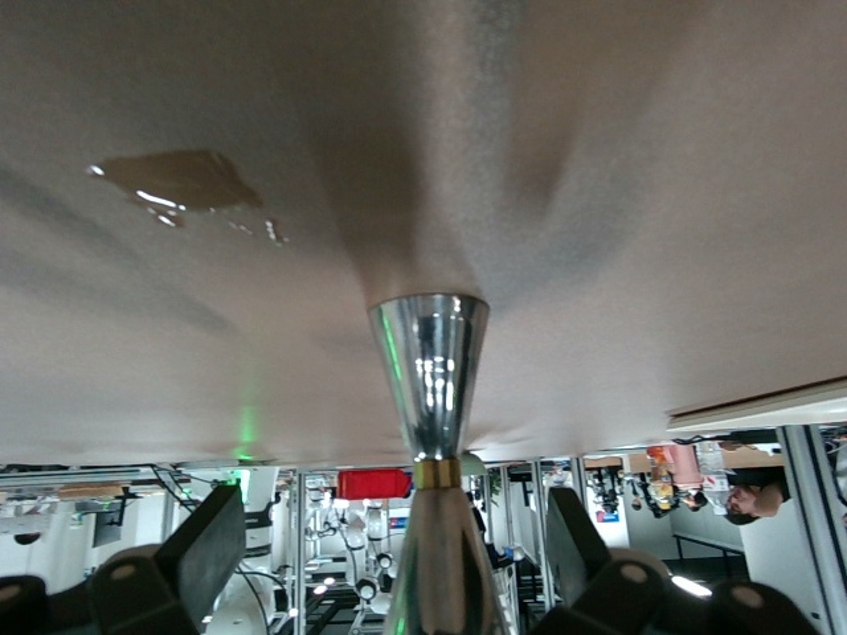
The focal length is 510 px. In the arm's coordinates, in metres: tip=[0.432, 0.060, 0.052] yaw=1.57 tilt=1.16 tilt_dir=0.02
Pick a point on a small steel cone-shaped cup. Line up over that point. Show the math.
Small steel cone-shaped cup: at (428, 334)
Where the gripper would land: (386, 324)
Error right in the image ≈ 0.014 m
Error up in the image ≈ 0.025 m
Image right, in the arm's axes = (cos(yaw), sin(yaw)) = (cos(1.57), sin(1.57)) = (0.001, 1.000)
Image up, in the arm's axes = (-sin(yaw), cos(yaw)) = (-1.000, 0.001)
Move = error right × image right + error up × image up = 0.014 × (0.001, 1.000) + 0.025 × (-1.000, 0.001) = (-0.025, 0.014) m
Goal = tip + move = (0.432, 0.060) + (-0.025, 0.014) = (0.407, 0.074) m
Length of the move = √((-0.025)² + 0.014²) = 0.029 m
Lined up to begin with (within 0.02 m)? 0.029 ≥ 0.02, so no
